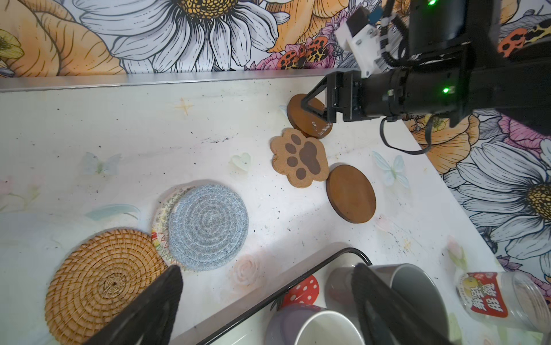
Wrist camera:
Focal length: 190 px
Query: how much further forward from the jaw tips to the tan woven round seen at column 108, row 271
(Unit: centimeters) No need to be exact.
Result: 9 centimeters.
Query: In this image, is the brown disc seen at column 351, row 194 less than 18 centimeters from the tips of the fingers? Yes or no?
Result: No
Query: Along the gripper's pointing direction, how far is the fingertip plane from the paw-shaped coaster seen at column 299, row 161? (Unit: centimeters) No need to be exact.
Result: 27 centimeters from the fingertips.
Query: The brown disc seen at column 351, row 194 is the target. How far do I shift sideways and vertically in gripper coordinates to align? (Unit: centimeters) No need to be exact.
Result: The in-plane displacement from the gripper axis to the brown disc seen at column 351, row 194 amounts to 16 centimeters right and 13 centimeters down.
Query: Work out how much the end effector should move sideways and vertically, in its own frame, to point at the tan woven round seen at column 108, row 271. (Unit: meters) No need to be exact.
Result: The gripper should go 0.18 meters left and 0.11 meters down.
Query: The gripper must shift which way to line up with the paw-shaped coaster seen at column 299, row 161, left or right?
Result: My answer: right.
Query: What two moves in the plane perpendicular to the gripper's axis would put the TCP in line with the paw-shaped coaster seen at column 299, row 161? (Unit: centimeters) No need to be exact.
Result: Shift 6 centimeters right and 7 centimeters down.
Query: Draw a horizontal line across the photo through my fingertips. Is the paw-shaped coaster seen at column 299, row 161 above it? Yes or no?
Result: Yes.
